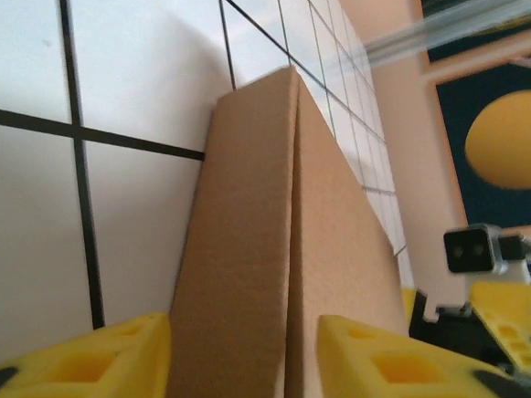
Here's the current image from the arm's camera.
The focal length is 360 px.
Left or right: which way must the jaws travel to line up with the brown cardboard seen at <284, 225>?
right
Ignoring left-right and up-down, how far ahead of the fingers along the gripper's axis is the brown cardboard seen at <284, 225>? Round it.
0.03 metres
